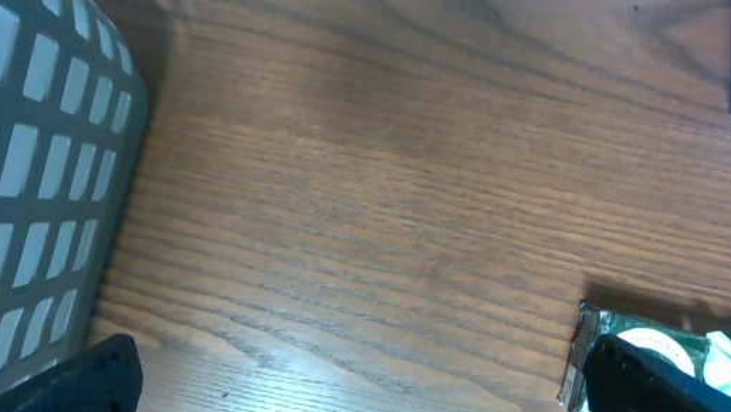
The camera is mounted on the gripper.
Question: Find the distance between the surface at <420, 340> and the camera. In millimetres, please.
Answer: 277 millimetres

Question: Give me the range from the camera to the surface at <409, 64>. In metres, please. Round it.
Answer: 0.29 metres

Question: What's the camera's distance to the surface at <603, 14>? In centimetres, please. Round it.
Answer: 29 centimetres

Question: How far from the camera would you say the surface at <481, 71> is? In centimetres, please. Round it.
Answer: 29 centimetres

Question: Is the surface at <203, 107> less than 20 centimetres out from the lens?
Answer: no

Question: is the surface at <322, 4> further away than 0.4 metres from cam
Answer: no

